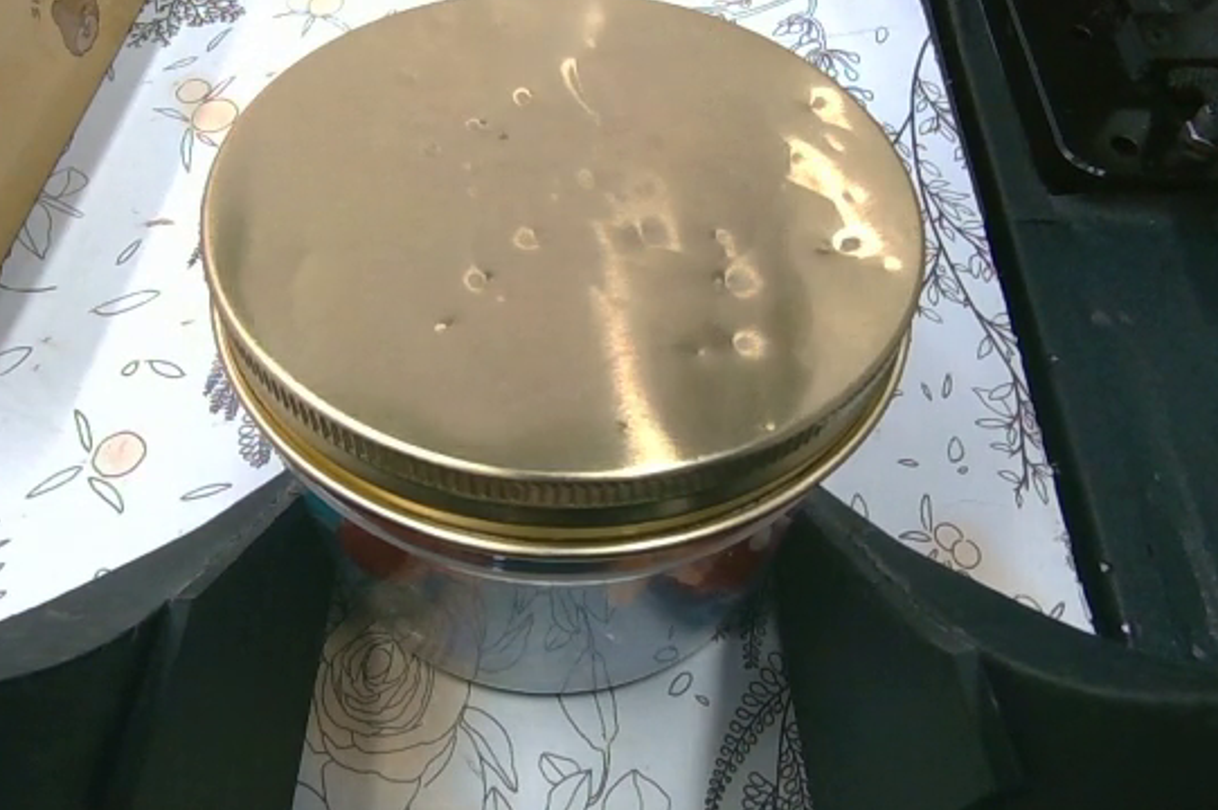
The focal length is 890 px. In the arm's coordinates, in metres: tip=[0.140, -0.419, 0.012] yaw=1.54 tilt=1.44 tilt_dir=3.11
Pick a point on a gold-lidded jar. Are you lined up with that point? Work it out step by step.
Gold-lidded jar: pixel (566, 262)
Where the gripper would land if lowered straight down: (552, 488)
Error right in the image ≈ 0.000 m
Error up in the image ≈ -0.004 m
Image right, in the arm's axes = (cos(yaw), sin(yaw)) = (cos(1.54), sin(1.54)) = (0.031, 1.000)
Image up, in the arm's axes = (-sin(yaw), cos(yaw)) = (-1.000, 0.031)
Move = error right × image right + error up × image up = 0.000 × (0.031, 1.000) + (-0.004) × (-1.000, 0.031) = (0.004, 0.000) m
Target = tip + move = (0.140, -0.419) + (0.004, 0.000) = (0.144, -0.419) m
Length of the move = √(0.004² + 0.000²) = 0.004 m
Lined up (within 0.02 m)? 0.004 < 0.02, so yes
